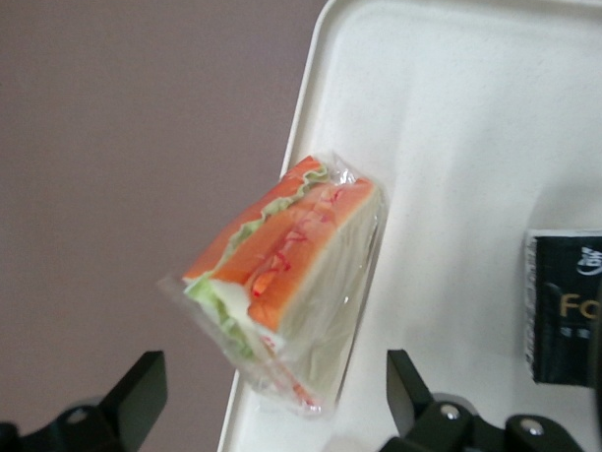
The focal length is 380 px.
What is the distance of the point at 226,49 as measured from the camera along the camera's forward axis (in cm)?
22.6

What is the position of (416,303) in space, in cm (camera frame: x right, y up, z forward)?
(6.5, -4.4, 21.4)

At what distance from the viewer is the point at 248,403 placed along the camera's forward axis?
25.4cm

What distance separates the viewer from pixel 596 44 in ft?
0.574

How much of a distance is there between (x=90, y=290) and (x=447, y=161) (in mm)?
260

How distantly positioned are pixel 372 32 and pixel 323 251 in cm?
12.7

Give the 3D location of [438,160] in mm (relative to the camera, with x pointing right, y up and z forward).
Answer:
(73, 35, 201)

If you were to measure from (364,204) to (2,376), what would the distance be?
0.341 metres

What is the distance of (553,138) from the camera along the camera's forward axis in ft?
0.607

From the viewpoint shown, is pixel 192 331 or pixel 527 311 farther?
pixel 192 331

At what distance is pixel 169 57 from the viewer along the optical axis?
23.7 centimetres

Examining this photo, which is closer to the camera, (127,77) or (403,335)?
(403,335)

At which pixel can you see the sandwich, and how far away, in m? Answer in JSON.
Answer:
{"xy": [284, 284], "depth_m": 0.133}

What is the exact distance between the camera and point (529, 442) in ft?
0.273

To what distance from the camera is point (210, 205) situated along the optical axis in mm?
243

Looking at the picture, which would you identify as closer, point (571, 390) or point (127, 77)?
point (571, 390)

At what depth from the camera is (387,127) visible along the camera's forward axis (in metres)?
0.206

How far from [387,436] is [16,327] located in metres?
0.297
